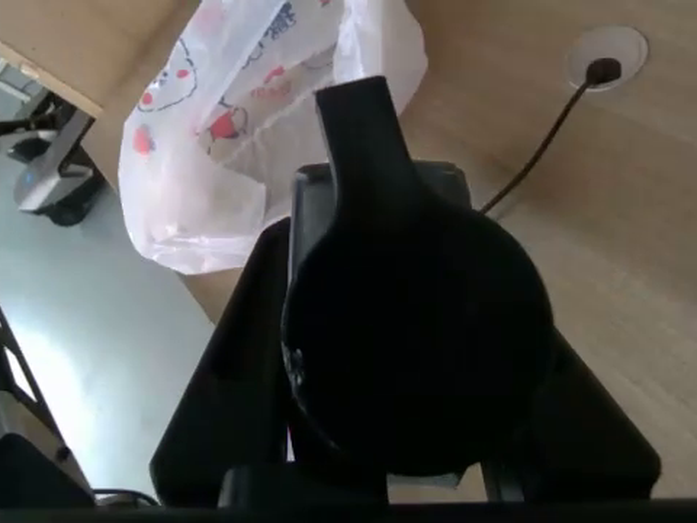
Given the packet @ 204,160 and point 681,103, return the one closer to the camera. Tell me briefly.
That's point 681,103.

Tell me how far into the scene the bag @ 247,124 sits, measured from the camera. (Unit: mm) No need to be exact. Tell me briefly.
Close to 532 mm.

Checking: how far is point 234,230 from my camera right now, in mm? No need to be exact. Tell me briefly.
It's roughly 475 mm from the lens.

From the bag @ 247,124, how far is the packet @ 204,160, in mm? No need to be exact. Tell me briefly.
roughly 67 mm

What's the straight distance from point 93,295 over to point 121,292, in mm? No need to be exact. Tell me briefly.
They're about 155 mm apart.

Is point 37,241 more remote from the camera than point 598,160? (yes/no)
yes

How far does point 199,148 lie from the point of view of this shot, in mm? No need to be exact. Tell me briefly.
Looks like 499 mm.

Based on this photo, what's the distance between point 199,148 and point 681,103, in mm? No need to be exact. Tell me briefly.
Somewhere around 424 mm.

